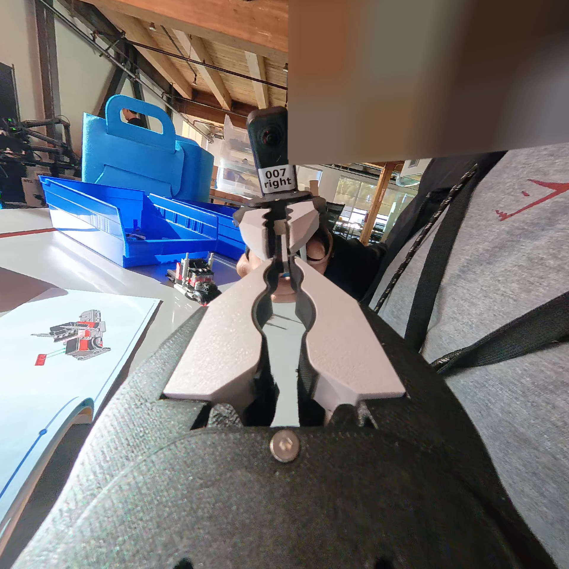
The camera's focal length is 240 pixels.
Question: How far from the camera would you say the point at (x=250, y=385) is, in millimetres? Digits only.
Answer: 70

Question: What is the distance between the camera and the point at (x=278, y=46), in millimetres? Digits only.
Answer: 3135

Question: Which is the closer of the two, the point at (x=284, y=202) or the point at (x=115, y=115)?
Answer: point at (x=284, y=202)

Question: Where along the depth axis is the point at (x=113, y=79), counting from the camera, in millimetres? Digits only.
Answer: 4969

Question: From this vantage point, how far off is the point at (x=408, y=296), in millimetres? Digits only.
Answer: 240

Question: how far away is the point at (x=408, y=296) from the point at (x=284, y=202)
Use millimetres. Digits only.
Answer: 157

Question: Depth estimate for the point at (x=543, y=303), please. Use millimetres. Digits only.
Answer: 126

